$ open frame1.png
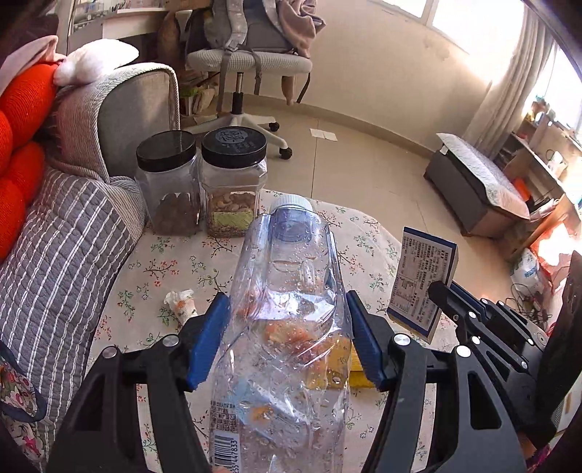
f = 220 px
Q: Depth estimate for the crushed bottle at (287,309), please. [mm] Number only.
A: 99
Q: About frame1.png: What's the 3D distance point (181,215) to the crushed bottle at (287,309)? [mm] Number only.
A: 297
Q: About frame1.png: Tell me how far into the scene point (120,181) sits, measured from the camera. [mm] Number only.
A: 271
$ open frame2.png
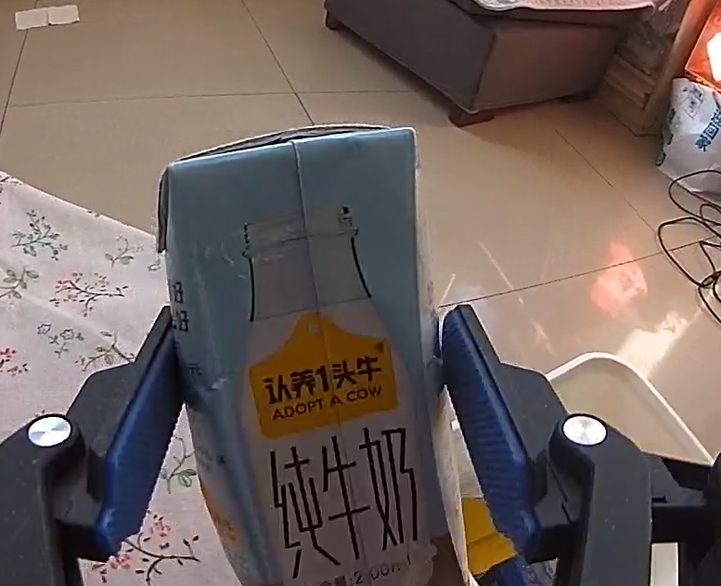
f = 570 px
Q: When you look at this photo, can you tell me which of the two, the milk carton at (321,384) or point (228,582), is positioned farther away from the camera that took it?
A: point (228,582)
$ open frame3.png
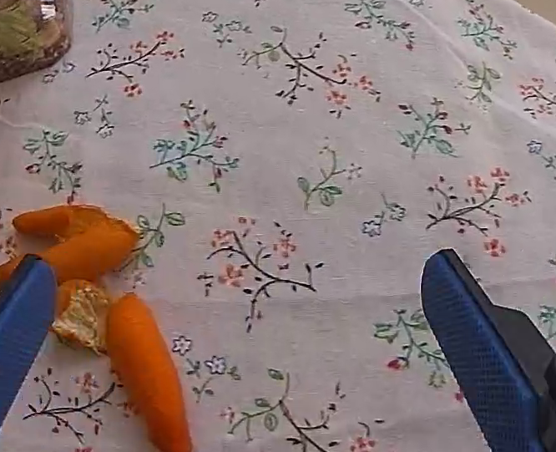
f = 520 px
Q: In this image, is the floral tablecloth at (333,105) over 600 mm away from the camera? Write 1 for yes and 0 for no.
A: 0
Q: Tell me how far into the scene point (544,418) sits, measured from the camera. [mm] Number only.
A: 71
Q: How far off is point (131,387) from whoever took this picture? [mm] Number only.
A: 206
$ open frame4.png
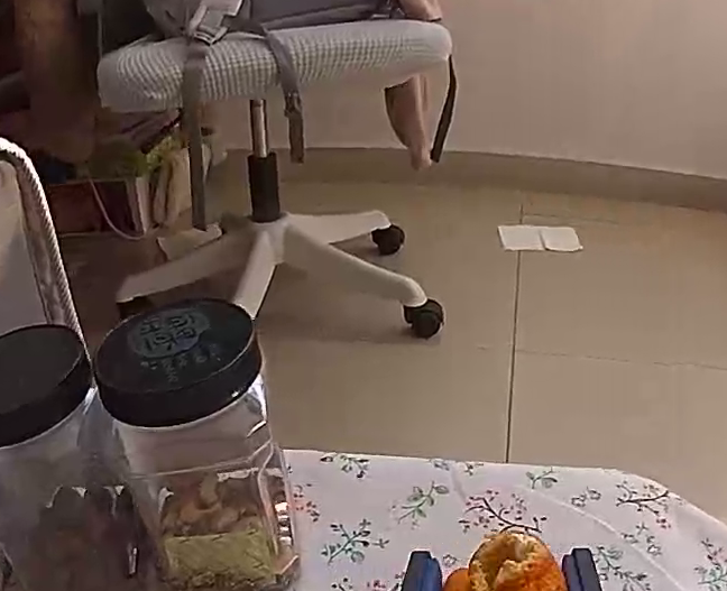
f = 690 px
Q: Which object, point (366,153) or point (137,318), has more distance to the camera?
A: point (366,153)
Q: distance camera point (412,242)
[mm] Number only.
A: 1442
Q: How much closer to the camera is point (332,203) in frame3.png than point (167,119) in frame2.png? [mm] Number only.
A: 711
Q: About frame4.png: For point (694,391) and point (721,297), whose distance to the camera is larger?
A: point (721,297)
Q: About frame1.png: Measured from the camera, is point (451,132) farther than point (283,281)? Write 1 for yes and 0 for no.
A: 1
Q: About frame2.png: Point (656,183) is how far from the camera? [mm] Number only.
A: 1171
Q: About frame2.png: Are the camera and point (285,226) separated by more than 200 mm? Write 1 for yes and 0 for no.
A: 0
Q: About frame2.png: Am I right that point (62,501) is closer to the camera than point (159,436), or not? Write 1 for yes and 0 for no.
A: 1
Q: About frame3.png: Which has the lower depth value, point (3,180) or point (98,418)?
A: point (98,418)
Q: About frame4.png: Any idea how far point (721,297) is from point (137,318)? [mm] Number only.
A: 1167
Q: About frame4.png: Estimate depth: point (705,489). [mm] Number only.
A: 782
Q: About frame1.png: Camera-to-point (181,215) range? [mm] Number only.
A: 332
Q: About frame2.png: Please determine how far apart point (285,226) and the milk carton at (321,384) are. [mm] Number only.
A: 30
